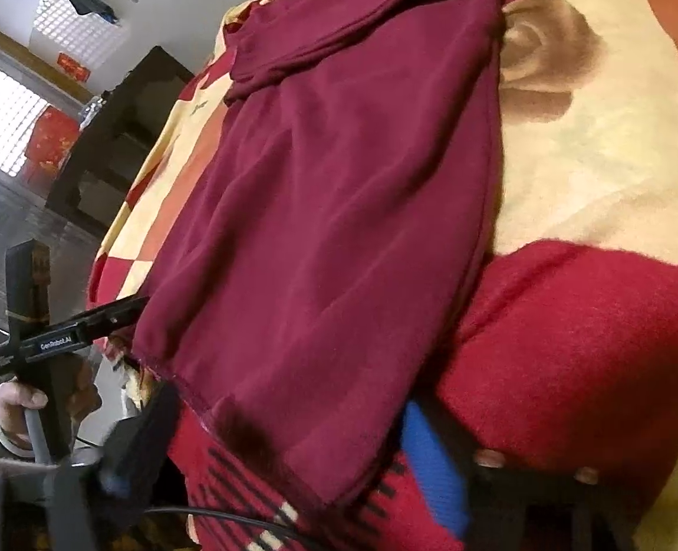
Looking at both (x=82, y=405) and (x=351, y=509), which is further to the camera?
(x=82, y=405)

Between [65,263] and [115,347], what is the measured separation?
2.281 meters

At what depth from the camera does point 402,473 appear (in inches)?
4.35

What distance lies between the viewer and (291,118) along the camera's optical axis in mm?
275

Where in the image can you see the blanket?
(616, 147)

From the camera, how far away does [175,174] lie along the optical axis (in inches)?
17.56

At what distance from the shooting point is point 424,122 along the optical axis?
6.46 inches

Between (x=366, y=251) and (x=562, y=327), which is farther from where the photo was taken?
(x=366, y=251)

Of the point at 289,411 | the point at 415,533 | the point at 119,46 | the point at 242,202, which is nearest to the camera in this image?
the point at 415,533

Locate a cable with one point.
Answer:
(292, 525)

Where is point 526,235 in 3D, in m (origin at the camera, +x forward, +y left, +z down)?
(0.125, -0.072, -0.016)

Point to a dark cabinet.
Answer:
(127,130)

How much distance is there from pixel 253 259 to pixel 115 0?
206.9cm

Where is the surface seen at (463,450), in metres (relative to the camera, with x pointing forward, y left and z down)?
(0.082, -0.034, 0.044)

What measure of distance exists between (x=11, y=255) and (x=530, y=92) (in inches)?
14.83

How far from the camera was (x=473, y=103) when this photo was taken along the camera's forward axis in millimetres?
161

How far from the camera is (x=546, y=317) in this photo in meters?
0.104

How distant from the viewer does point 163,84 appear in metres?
1.614

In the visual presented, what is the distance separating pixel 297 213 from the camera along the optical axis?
0.706 ft

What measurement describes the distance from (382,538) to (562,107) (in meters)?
0.192
